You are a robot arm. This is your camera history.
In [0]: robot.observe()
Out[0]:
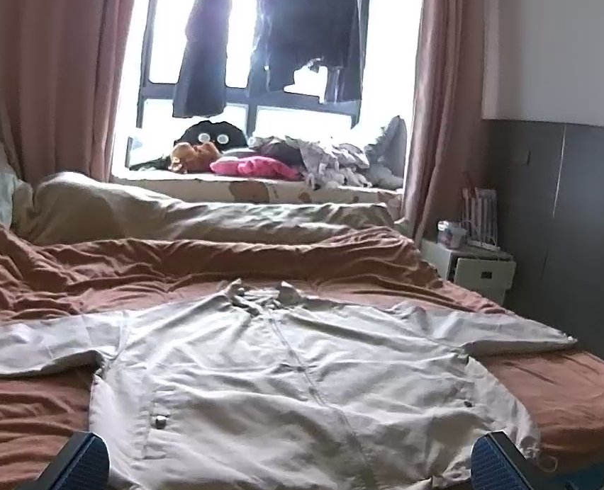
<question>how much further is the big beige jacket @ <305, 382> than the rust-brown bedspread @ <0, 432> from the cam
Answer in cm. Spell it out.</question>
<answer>Twenty-three centimetres</answer>
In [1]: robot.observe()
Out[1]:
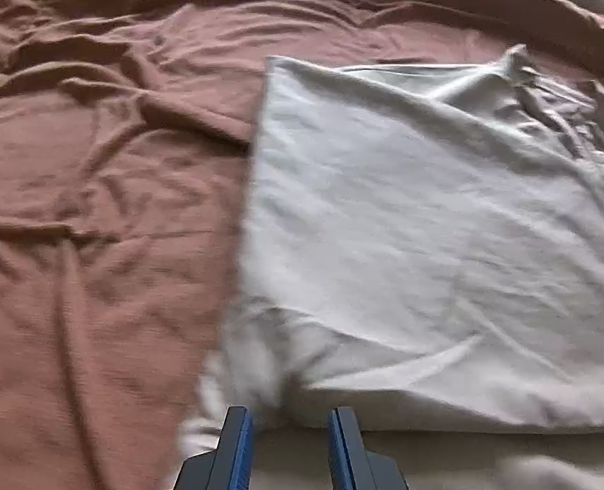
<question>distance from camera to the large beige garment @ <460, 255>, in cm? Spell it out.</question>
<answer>Twenty-five centimetres</answer>
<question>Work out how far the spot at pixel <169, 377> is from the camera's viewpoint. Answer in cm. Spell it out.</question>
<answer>Nineteen centimetres</answer>
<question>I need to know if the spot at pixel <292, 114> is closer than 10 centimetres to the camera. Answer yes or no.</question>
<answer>No</answer>
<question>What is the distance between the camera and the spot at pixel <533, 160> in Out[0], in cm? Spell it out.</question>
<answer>Two hundred two centimetres</answer>
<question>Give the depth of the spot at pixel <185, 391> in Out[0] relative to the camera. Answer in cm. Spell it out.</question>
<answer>Fifty-seven centimetres</answer>
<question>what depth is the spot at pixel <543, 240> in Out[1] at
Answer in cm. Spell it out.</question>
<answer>Twenty-seven centimetres</answer>
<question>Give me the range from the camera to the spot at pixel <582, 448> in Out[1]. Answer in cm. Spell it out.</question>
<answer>Eighteen centimetres</answer>
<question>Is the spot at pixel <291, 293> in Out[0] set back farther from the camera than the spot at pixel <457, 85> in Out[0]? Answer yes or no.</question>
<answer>No</answer>
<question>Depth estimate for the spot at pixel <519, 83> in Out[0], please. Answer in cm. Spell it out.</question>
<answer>Two hundred eleven centimetres</answer>
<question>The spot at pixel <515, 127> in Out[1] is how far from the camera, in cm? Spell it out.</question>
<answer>Thirty-five centimetres</answer>
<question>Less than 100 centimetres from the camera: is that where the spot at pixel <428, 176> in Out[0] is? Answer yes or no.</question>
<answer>No</answer>
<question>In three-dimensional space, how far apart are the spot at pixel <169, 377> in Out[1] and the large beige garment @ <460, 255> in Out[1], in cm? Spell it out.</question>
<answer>Eighteen centimetres</answer>
